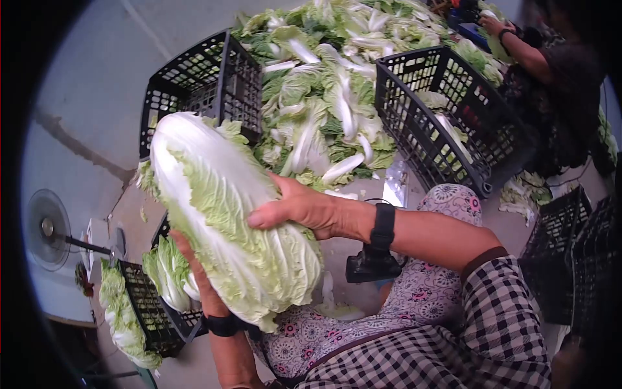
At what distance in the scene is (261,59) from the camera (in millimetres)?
650

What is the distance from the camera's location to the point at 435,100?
25.19 inches

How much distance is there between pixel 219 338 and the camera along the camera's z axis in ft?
0.67

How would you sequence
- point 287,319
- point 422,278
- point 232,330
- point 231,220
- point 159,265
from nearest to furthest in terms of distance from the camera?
point 231,220, point 232,330, point 422,278, point 287,319, point 159,265

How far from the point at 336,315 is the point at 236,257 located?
1.664ft

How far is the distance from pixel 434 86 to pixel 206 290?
0.93 meters

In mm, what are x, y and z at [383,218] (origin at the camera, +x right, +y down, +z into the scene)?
(64, 22, 221)

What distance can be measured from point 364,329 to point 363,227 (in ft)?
0.67

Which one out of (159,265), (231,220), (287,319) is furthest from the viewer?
(159,265)

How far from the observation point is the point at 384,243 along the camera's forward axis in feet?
0.74

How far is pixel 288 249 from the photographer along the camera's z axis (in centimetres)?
20.3

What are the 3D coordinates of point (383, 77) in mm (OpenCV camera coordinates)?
(172, -374, 519)

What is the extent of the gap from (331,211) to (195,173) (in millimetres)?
148

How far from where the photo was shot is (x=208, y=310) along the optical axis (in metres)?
0.20

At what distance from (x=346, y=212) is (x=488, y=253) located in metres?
0.19

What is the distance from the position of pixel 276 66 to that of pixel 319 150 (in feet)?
1.31

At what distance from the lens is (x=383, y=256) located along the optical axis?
0.23 metres

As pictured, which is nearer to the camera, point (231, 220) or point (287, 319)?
point (231, 220)

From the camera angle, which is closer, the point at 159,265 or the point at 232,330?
the point at 232,330

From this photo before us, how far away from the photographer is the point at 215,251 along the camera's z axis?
166 millimetres

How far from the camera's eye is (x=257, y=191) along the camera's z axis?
7.80 inches

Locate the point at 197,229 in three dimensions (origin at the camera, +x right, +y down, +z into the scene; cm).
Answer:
(-12.8, 3.1, 16.6)
